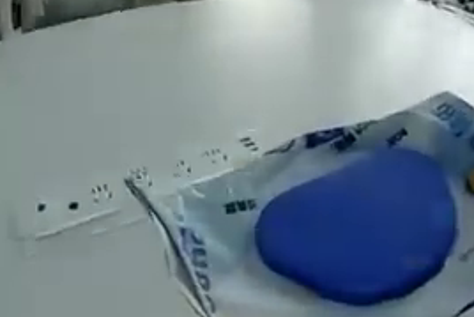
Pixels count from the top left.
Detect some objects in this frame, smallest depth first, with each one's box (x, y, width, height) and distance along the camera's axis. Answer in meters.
1. blue round object: [255, 147, 201, 159], 0.163 m
2. white power strip: [16, 133, 248, 108], 0.338 m

